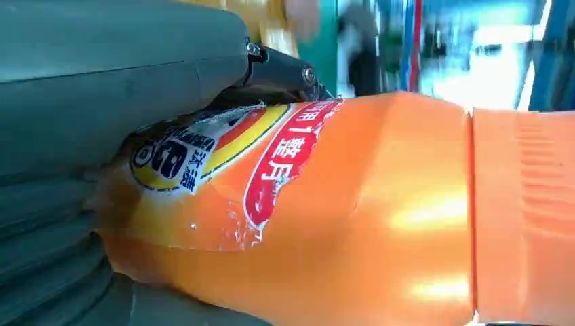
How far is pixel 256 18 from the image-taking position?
449mm

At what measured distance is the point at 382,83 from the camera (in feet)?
3.188

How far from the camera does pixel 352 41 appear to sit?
0.883m
